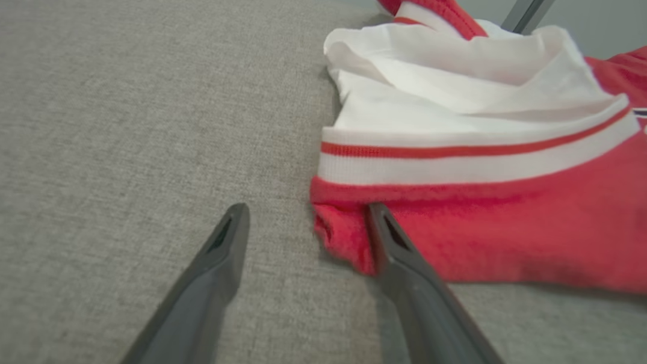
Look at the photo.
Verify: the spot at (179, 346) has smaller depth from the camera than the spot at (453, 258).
Yes

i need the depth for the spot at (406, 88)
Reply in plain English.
The distance from the camera to the spot at (406, 88) comes out to 140mm.

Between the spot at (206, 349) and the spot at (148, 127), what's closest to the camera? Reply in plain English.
From the camera's viewpoint, the closer of the spot at (206, 349) and the spot at (148, 127) is the spot at (206, 349).

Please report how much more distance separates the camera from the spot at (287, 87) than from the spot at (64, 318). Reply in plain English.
The front-to-back separation from the spot at (64, 318) back to the spot at (287, 87) is 73mm.

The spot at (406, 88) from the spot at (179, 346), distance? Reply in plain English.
A string stretched from the spot at (406, 88) to the spot at (179, 346) would measure 131mm.

